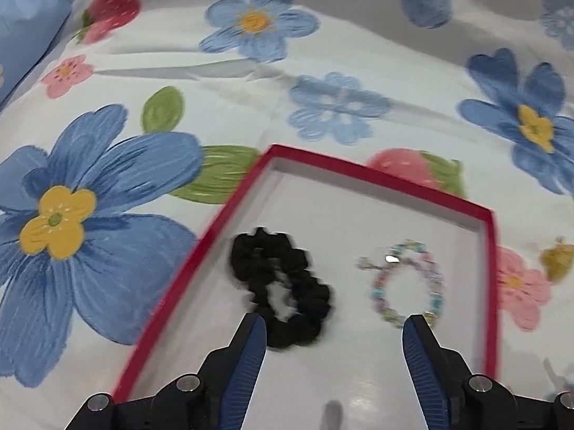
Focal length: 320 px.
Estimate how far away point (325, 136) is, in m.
0.323
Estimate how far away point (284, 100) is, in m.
0.329
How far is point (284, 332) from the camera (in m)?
0.194
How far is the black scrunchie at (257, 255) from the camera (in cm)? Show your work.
Real span ~ 8.7 cm
Edge pixels: (256, 229), (311, 342)
Apparent span = sqrt((311 - 256)**2 + (342 - 229)**2) = 126 px
Depth = focal length * real span / apparent span = 320 * 8.7 / 126 = 22.1 cm
